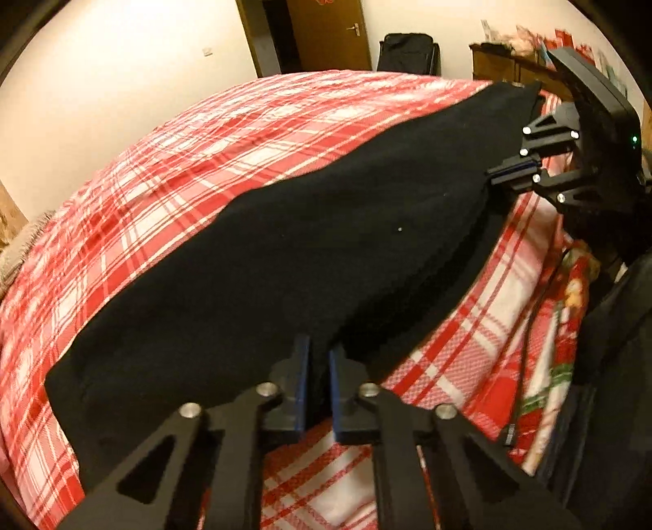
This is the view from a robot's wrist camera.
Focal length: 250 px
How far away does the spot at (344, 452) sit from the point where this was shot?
Estimated at 10.6cm.
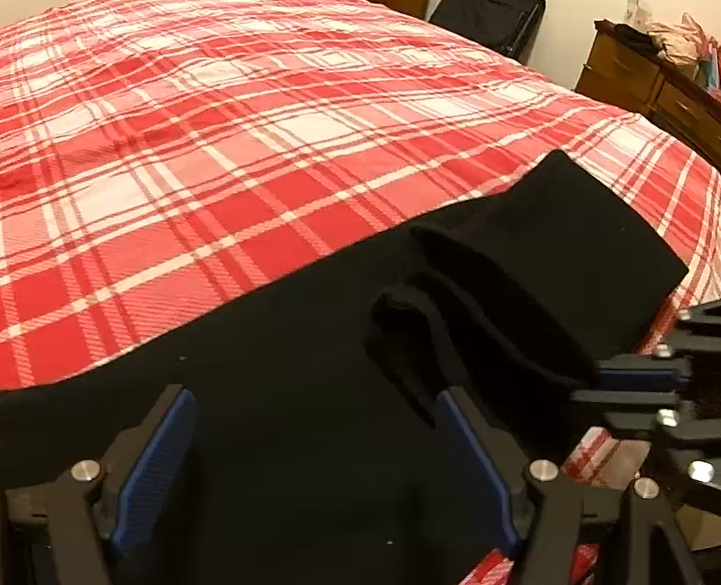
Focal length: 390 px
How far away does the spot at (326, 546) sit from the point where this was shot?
Estimated at 11.9cm.
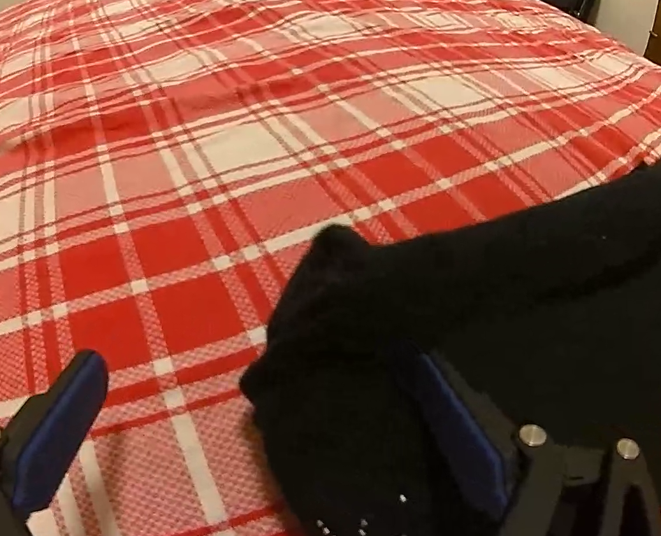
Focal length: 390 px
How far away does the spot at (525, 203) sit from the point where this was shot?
Estimated at 20.1cm.
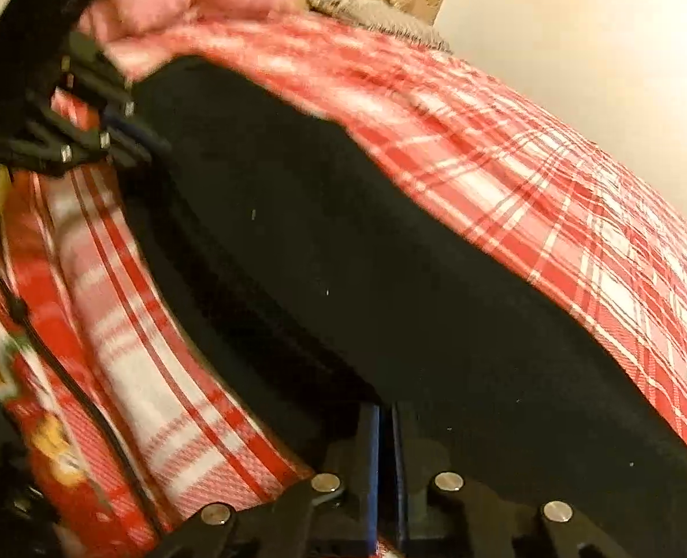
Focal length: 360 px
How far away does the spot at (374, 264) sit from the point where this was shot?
Estimated at 17.1cm.
